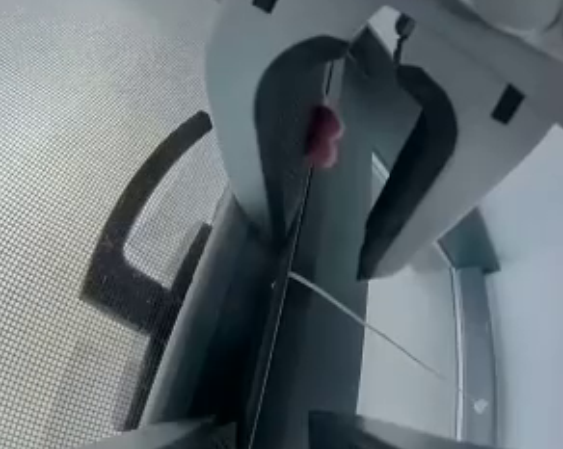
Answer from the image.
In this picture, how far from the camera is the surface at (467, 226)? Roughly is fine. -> Roughly 0.64 m.
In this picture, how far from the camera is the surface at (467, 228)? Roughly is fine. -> Roughly 0.64 m.
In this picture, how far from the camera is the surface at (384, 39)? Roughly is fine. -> Roughly 0.40 m.
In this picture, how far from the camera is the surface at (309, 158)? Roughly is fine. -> Roughly 0.14 m.
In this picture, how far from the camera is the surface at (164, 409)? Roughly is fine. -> Roughly 0.08 m.
